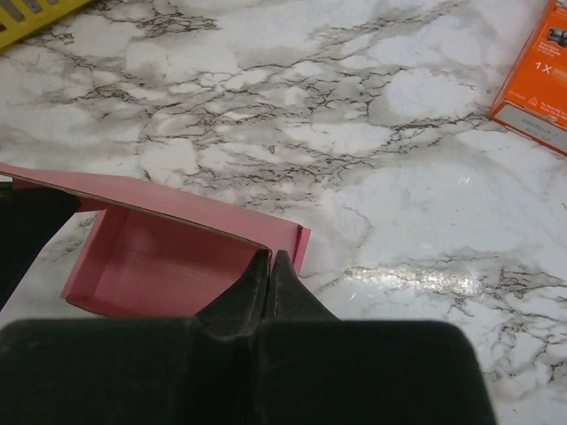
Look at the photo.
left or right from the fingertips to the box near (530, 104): Right
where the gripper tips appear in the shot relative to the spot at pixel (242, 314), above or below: Above
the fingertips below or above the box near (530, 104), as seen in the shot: Below
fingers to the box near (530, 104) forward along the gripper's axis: 11.5 cm
